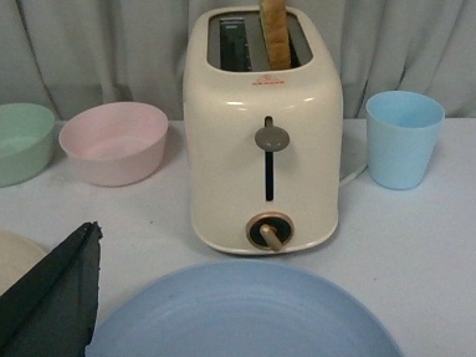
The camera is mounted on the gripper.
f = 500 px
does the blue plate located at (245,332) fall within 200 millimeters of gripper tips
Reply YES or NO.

NO

